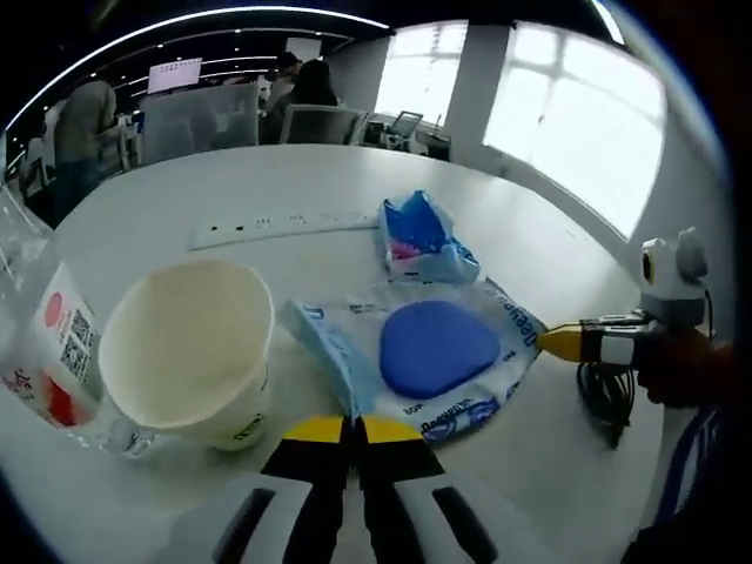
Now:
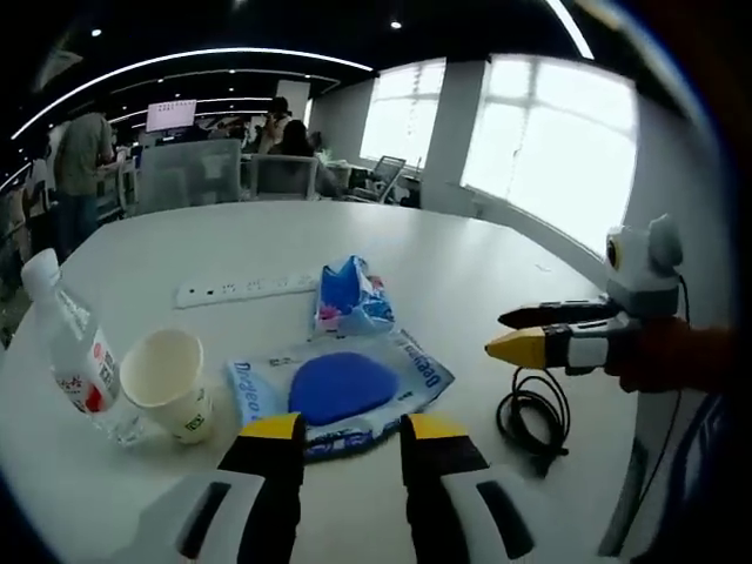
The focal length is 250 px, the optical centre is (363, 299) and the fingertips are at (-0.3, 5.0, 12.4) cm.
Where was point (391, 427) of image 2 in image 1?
[511, 392]
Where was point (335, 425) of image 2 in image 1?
[450, 397]
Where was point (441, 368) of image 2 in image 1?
[538, 323]
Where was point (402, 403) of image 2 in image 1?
[509, 364]
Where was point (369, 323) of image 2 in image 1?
[457, 266]
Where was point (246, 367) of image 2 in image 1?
[318, 314]
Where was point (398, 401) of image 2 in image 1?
[504, 362]
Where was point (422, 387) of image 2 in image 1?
[522, 346]
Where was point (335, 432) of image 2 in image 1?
[456, 406]
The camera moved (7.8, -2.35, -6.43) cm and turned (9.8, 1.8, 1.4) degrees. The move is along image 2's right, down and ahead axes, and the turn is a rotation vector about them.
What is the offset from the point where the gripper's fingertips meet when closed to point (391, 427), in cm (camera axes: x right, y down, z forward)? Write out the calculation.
Match in image 1: (511, 392)
Lens distortion: too large to triangulate
Estimated depth ≈ 20.4 cm
Right of the camera ≈ 2.6 cm
Down from the camera ≈ 11.5 cm
From the fingertips = (right, down, depth) - fingertips = (2.6, 11.5, 20.4) - (-0.3, 5.0, 12.4) = (2.9, 6.5, 8.0) cm
Between the fingers? no
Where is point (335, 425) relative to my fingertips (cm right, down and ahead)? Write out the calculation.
Match in image 1: (450, 397)
Lens distortion: too large to triangulate
Estimated depth ≈ 19.8 cm
Right of the camera ≈ -2.4 cm
Down from the camera ≈ 11.1 cm
From the fingertips = (right, down, depth) - fingertips = (-2.4, 11.1, 19.8) - (-0.3, 5.0, 12.4) = (-2.1, 6.1, 7.4) cm
Between the fingers? no
